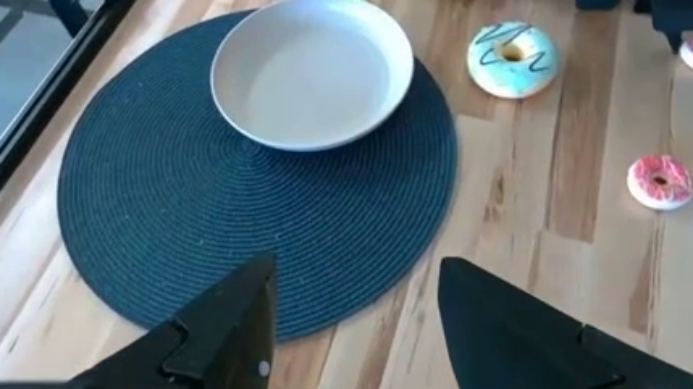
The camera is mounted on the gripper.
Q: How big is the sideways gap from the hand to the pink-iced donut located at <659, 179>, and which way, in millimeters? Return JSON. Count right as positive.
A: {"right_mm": 274}
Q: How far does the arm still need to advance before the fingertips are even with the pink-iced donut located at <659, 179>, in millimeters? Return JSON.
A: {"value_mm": 319}
